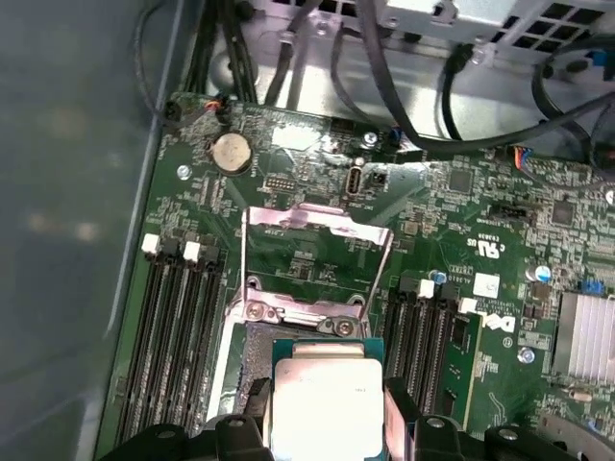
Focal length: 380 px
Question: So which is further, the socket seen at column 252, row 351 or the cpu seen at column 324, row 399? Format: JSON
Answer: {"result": "socket"}

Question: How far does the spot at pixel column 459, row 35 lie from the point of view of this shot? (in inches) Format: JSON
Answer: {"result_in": 5.3}

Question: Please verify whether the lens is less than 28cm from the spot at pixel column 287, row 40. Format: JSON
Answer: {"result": true}

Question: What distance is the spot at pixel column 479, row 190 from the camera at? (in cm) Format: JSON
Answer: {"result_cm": 20.6}

